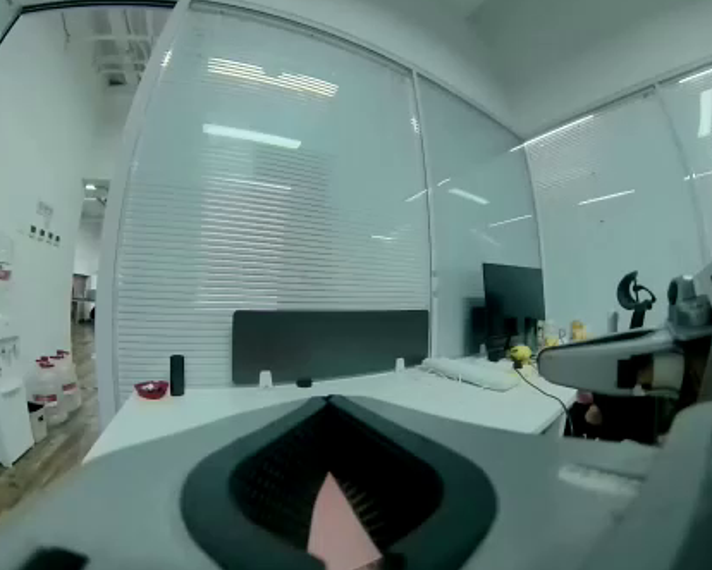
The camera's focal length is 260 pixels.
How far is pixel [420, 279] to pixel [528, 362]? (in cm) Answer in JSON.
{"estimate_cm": 62.1}
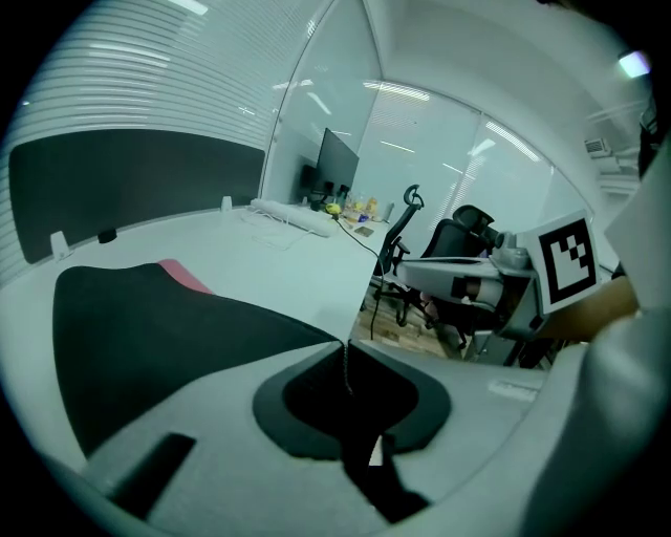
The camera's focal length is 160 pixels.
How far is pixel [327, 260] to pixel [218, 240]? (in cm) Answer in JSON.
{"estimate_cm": 27.0}
